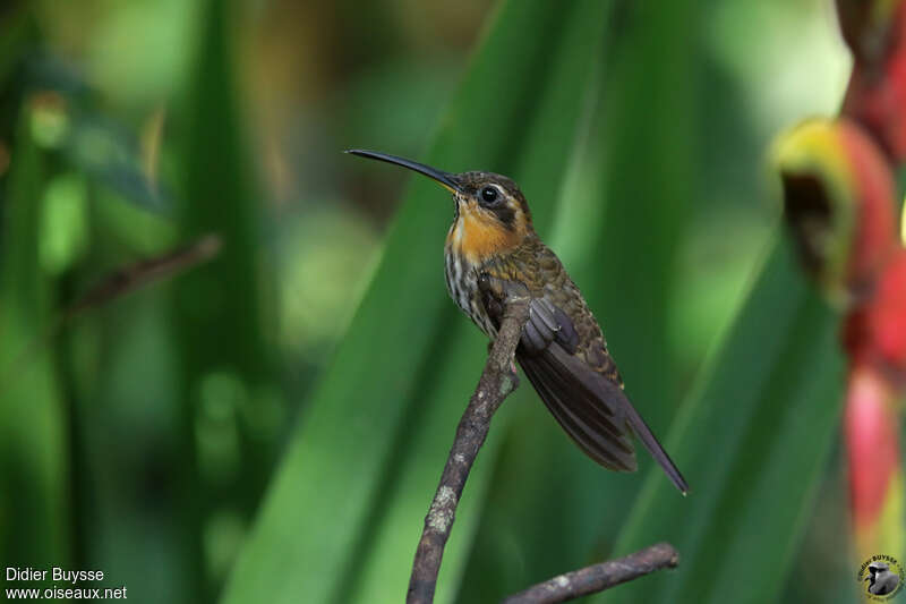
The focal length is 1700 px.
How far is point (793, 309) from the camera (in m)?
0.696
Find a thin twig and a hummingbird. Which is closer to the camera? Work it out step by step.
Thin twig: pixel (467, 449), depth ~ 43.0 cm
Hummingbird: pixel (550, 322), depth ~ 52.4 cm
Depths: 43.0 < 52.4
Closer to the camera: thin twig
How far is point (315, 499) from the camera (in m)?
0.726
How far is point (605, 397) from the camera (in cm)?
51.2
